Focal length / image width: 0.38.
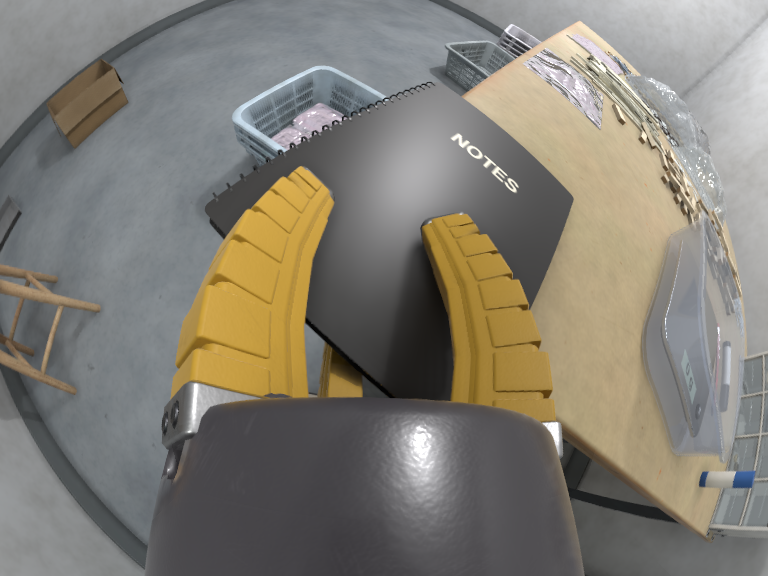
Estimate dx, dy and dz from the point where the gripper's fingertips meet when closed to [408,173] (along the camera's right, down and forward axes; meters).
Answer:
(0.021, -0.043, 0.017)

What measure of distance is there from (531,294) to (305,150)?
0.14m

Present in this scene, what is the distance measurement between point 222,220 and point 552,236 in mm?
190

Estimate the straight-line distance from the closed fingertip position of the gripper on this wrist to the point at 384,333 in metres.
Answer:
0.04

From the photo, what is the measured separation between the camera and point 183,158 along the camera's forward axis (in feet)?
2.91

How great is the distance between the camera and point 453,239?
11.1cm

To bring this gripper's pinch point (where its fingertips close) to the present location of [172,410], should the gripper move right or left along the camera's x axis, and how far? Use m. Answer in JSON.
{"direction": "left", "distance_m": 0.025}

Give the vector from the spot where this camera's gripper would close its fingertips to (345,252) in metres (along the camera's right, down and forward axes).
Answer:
(-0.009, 0.004, -0.010)

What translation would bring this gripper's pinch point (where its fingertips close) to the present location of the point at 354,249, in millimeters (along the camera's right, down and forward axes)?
(-5, 2, -9)

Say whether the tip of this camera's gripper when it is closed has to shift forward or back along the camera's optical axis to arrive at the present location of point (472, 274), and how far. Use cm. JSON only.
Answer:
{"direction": "back", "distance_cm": 4.0}

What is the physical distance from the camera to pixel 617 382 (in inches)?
6.83

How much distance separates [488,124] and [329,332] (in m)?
0.20

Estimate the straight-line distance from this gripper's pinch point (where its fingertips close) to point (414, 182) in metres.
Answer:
0.05

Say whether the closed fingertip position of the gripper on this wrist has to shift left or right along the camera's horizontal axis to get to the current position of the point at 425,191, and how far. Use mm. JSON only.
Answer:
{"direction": "right", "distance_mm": 30}

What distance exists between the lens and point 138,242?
76.1cm

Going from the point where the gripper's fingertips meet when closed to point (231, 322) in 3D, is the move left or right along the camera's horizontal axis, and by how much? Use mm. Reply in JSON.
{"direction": "left", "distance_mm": 20}

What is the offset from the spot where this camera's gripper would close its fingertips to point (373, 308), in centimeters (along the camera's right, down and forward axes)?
(0.3, 2.7, -1.5)

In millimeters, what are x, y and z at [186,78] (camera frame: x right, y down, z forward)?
(-1018, -1080, 1007)

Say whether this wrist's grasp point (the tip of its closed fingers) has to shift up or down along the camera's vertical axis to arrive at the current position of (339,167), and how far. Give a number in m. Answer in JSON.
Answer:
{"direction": "up", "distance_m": 0.042}

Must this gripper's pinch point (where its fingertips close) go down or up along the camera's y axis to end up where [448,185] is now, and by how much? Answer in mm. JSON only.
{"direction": "up", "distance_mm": 39}
